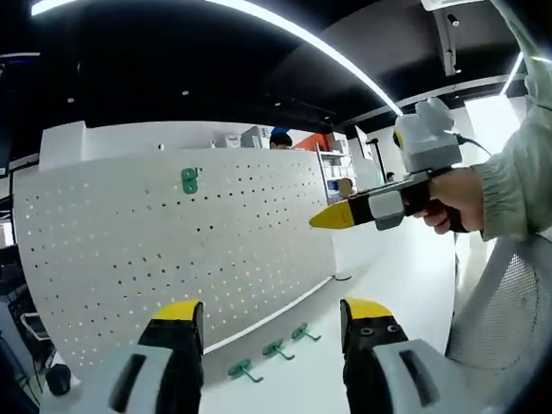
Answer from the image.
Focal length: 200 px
Please identify which of the white pegboard at (172, 252) and the spot at (380, 205) is nearest the camera. Reply in plain English.
=> That's the spot at (380, 205).
Judging by depth only, is the spot at (196, 314) nearer to the viewer than the spot at (126, 327)?
=> yes
From the camera, how far is the spot at (274, 261) in inches? A rough figure will do. Reply in plain English.
=> 16 in, roughly.
Could you estimate how far the spot at (259, 234) is from the camera in inches? A rough figure will do. Reply in plain English.
=> Around 16 in.
